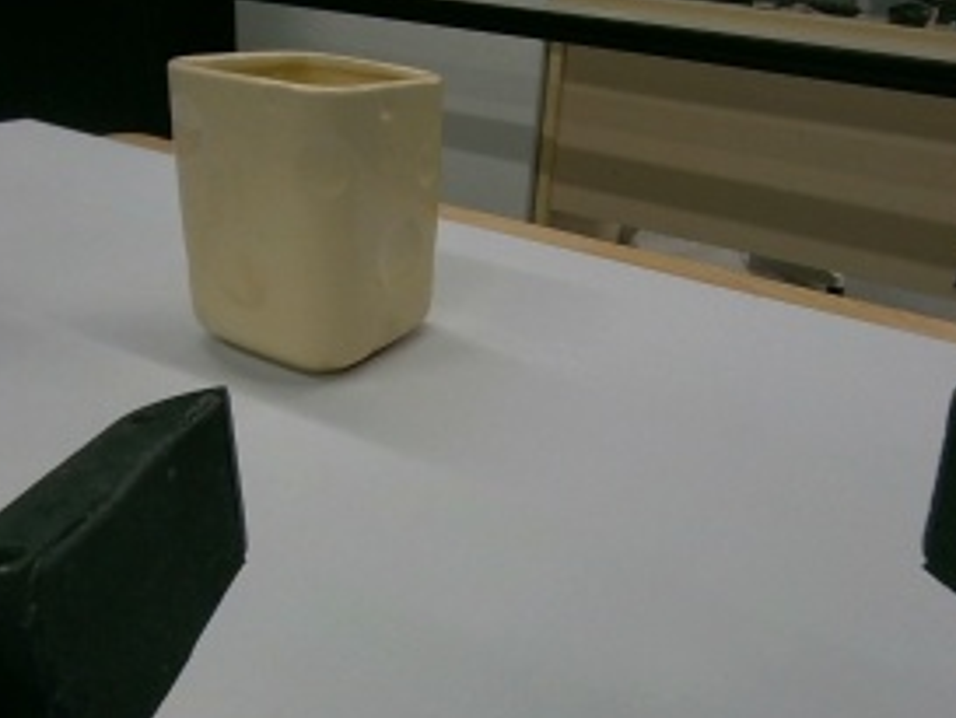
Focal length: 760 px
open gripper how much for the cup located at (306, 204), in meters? 0.099 m
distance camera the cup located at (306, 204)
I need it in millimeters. 258 mm
